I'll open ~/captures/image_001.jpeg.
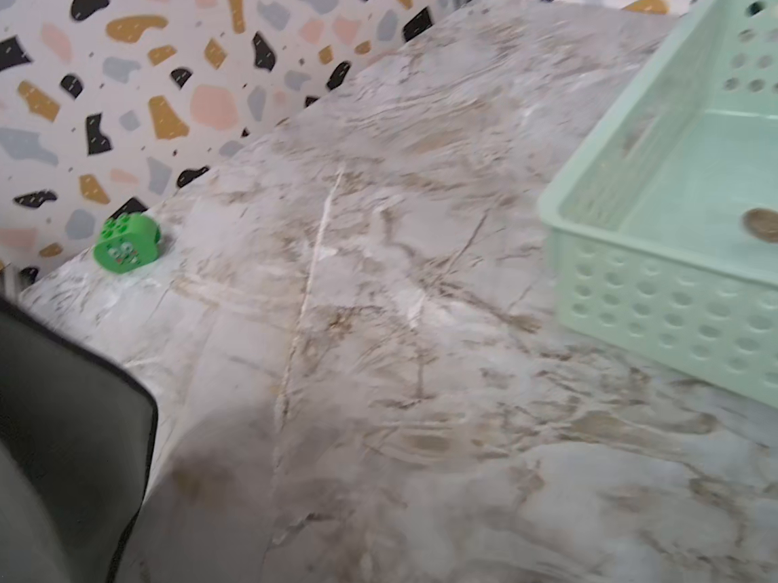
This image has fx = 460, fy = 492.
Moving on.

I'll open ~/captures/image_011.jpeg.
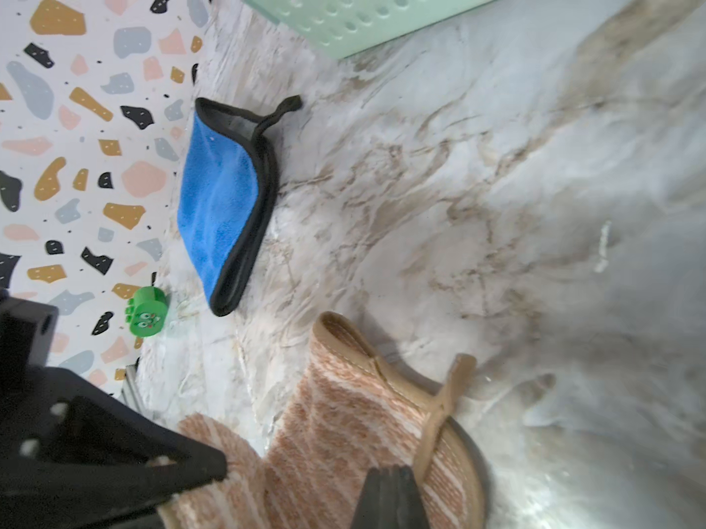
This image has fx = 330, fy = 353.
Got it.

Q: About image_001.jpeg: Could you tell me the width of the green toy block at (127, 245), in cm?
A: Width-wise, the green toy block at (127, 245) comes in at 6.8cm.
